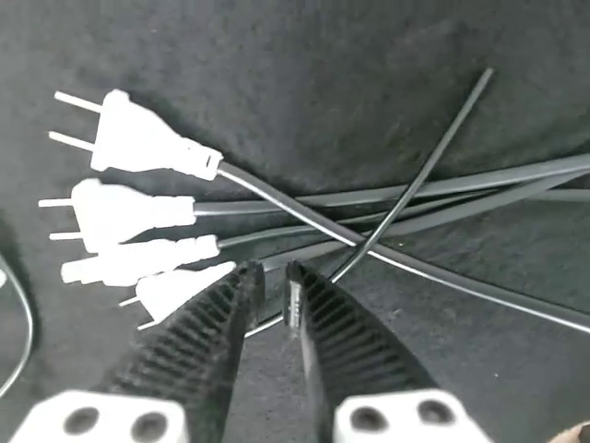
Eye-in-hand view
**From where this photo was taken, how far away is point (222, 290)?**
approx. 115 mm

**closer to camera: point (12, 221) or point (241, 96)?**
point (241, 96)

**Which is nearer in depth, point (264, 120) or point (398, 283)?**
point (264, 120)

